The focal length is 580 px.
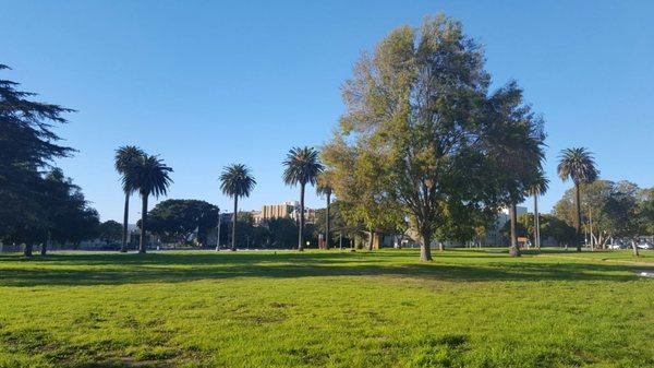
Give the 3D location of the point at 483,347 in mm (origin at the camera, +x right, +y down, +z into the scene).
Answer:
(2414, 2523, 9000)

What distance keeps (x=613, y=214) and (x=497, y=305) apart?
7281 centimetres

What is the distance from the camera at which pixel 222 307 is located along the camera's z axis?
13.9 metres

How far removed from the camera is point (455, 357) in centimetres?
836

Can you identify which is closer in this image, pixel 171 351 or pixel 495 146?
pixel 171 351

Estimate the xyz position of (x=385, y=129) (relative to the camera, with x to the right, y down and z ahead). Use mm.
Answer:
(3338, -3119, 33375)

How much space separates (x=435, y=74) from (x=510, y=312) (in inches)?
919

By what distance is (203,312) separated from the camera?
1288cm

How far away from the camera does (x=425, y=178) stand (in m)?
33.7

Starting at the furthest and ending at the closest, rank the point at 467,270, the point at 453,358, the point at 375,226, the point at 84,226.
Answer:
the point at 84,226
the point at 375,226
the point at 467,270
the point at 453,358

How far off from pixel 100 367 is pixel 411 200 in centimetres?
2860

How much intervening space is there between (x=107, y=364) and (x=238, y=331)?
2.74 meters

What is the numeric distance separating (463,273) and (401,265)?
22.7ft

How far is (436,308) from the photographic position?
13.9 m

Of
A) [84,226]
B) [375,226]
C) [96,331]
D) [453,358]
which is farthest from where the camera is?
[84,226]

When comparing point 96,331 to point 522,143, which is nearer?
point 96,331

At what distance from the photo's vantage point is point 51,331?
10.4 metres

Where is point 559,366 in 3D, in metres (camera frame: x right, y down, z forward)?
(3.21, 2.51, 8.04)

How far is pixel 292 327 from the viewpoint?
10930mm

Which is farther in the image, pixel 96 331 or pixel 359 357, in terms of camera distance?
pixel 96 331

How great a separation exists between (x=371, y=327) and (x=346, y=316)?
5.28ft

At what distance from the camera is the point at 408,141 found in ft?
106

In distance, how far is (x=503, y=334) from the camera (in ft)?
33.3
